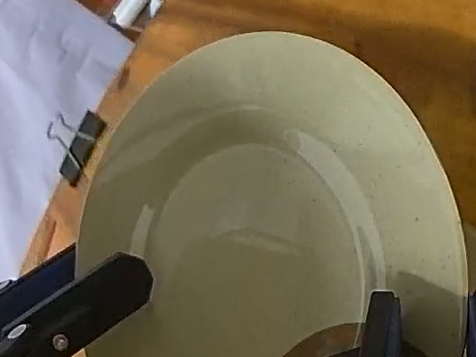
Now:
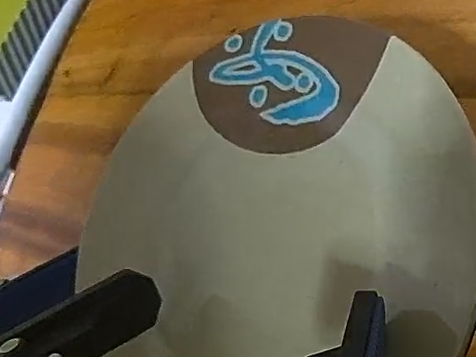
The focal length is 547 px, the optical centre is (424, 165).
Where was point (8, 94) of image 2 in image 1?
out of view
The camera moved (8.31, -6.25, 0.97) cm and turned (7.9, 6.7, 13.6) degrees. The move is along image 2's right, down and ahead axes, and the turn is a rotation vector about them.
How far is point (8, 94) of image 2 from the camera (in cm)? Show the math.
Same point in image 1: out of view, so can't triangulate
Estimated depth ≈ 39.2 cm
